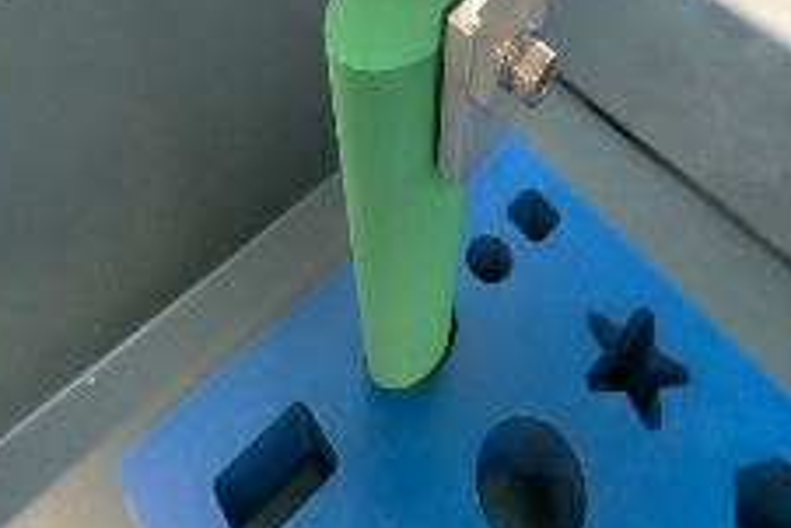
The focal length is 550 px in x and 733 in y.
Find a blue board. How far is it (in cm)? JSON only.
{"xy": [586, 466], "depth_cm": 21.6}
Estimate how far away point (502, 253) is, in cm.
27.6
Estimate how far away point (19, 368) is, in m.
0.263
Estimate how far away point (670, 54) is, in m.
0.365
